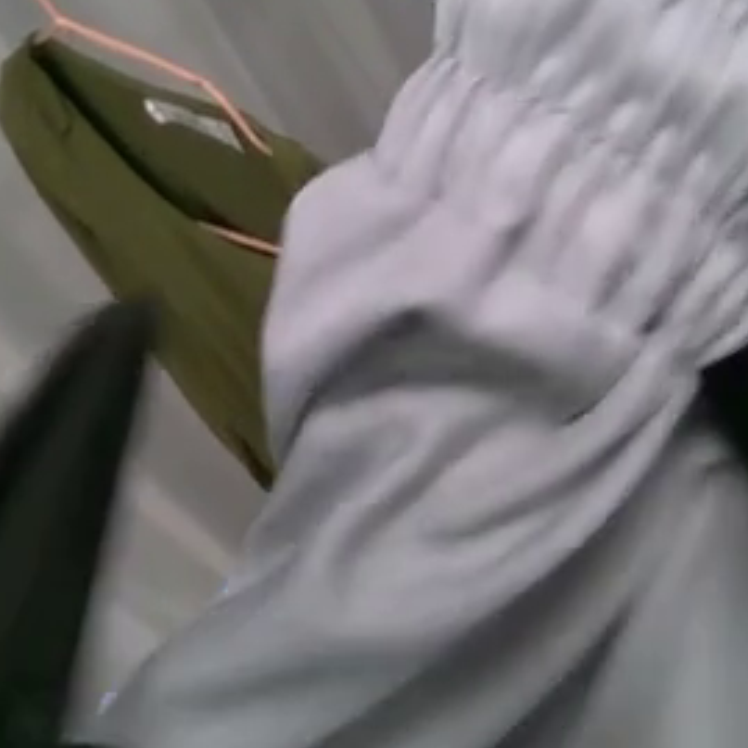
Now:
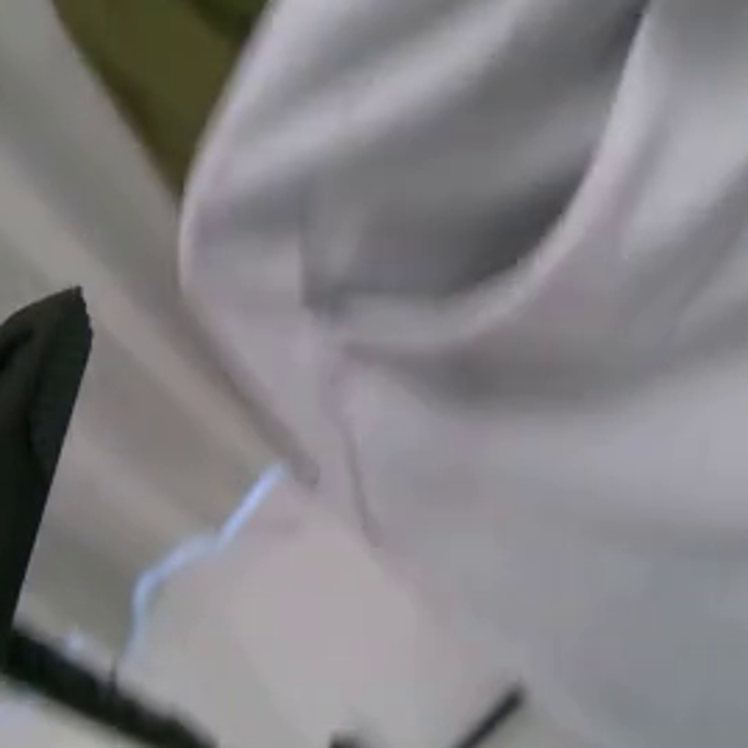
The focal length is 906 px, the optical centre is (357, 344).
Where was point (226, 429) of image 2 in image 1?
[193, 539]
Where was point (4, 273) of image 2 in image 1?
out of view
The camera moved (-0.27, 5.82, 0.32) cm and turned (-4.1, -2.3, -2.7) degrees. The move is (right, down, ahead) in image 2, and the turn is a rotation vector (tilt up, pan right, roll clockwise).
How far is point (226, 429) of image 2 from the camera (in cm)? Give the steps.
Same point in image 1: (193, 539)
Lens distortion: small
With the camera's turn undone = (193, 539) rotated by (4.1, 2.3, 2.7) degrees = (225, 464)
Disparity in y = 464 - 429 = 35 px
Pixels from centre = 464 - 344 = 120 px
Depth = (focal length × move down - pixels from centre × move ahead) / disparity = (906 × 5.82 - 120 × 0.32) / 35 = (5272.92 - 38.4) / 35 = 5234.52 / 35 = 149.6 cm
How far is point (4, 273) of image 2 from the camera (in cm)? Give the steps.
Same point in image 1: out of view, so can't triangulate
Depth ≈ 117.2 cm
